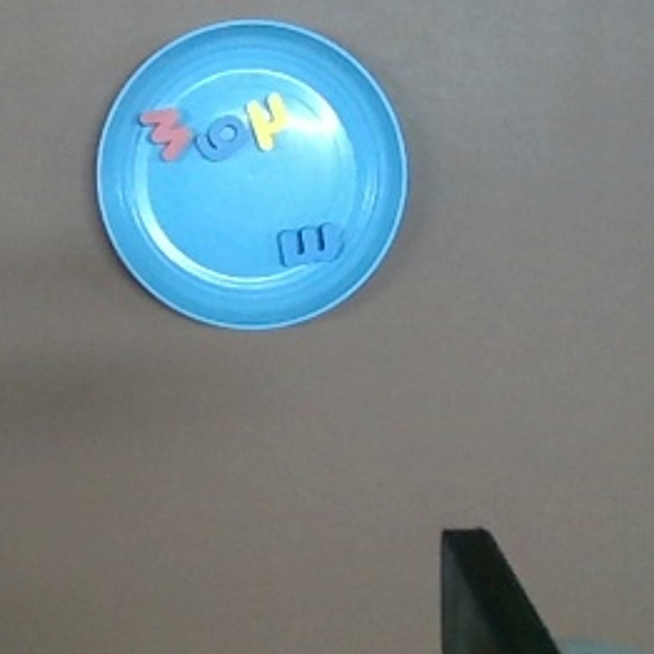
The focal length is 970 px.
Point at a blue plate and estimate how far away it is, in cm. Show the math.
Position in the image: (193, 253)
Edges: (96, 175), (408, 175)
Size in the image = 408 - 96 = 312 px
Real size: about 19.8 cm
Distance = focal length * real size / size in the image = 970 * 19.8 / 312 = 61.6 cm
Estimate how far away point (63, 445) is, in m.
0.646
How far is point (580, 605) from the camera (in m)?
0.653
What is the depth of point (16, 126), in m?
0.634
